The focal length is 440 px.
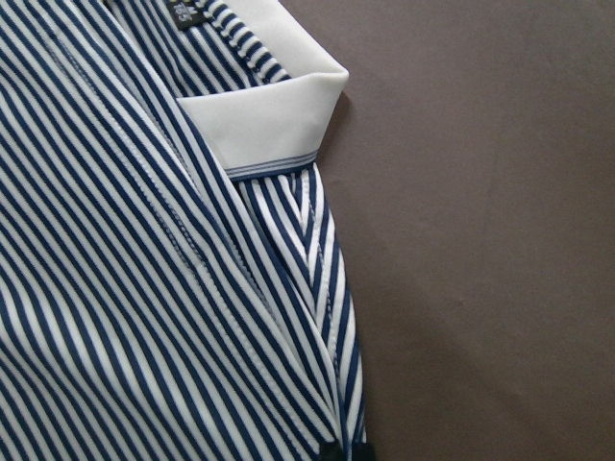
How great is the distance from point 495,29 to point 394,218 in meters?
0.098

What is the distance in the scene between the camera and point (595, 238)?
0.596 ft

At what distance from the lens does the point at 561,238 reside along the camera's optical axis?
0.183 metres

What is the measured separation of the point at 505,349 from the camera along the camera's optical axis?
179 millimetres

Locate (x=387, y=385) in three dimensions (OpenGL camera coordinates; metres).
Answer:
(0.032, -0.064, -0.181)

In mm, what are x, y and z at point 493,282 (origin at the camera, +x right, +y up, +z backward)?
(76, -22, -183)

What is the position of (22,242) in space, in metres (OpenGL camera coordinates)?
(-0.129, -0.006, -0.200)

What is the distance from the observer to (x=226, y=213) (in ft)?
0.621

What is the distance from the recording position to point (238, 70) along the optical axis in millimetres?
203

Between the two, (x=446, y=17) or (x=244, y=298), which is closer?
(x=244, y=298)

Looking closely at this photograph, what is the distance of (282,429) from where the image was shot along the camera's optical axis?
0.175 meters

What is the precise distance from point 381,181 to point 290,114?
4.9 cm

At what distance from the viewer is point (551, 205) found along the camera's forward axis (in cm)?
18.5

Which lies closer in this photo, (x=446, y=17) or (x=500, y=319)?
(x=500, y=319)

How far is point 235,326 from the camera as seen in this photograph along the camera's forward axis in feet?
0.590

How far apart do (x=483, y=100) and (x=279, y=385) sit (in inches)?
5.88

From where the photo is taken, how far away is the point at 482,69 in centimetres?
19.7

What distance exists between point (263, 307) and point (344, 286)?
0.034 meters

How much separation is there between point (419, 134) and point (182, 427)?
0.157 meters

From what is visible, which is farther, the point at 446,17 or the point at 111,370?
the point at 446,17

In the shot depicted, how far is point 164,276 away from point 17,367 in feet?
0.251
